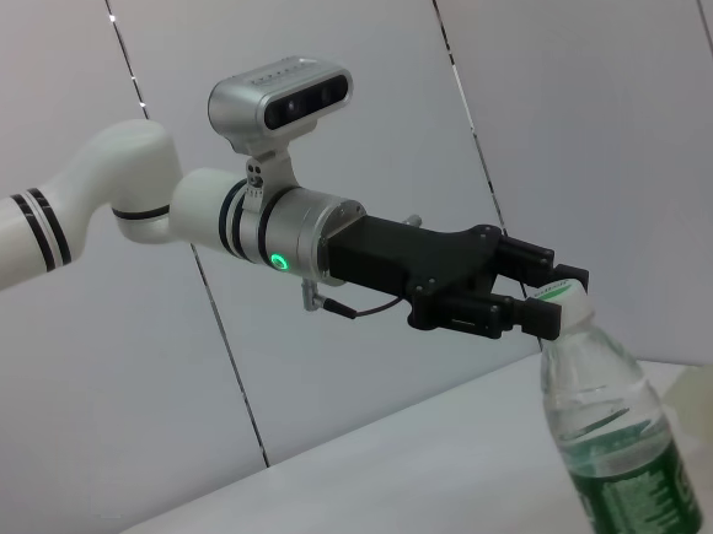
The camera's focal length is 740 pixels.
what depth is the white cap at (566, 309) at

The white cap at (566, 309) sits about 40 cm away.

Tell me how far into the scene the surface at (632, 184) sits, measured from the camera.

That's 76 cm.

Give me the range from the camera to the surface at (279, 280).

That's 91 cm.

